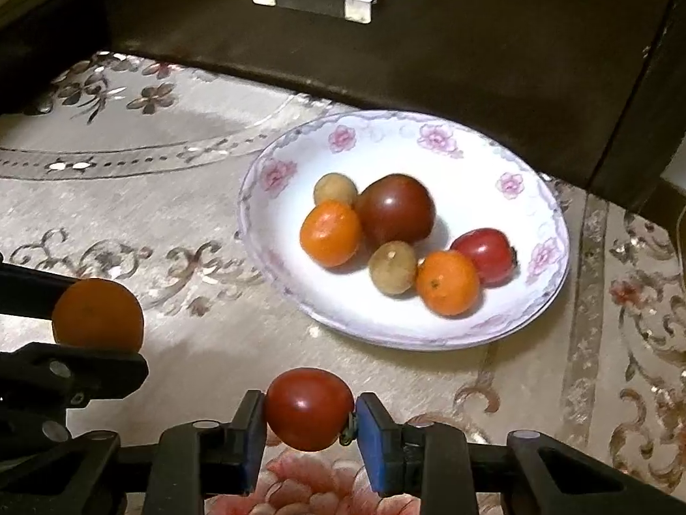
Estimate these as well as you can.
> Pulling the small red tomato at (486, 246) toward the side edge of the photo it's farthest from: right or left?
left
> Scanning the image left to right, which of the small red tomato at (486, 246) or the orange at (330, 234) would the arm reach last?
the small red tomato
> With focus locked on the dark red tomato at (308, 408), does the small red tomato at (486, 246) sit in front of the focus or behind the focus?
behind the focus
> The white floral plate at (478, 184) gets reached by a sideways scan starting at the image centre if the scan goes which way, right or left?
right
> If the robot collected items in top-down order as shown in the photo, which of the dark red tomato at (308, 408) or the small red tomato at (486, 246) would be collected later?
the dark red tomato
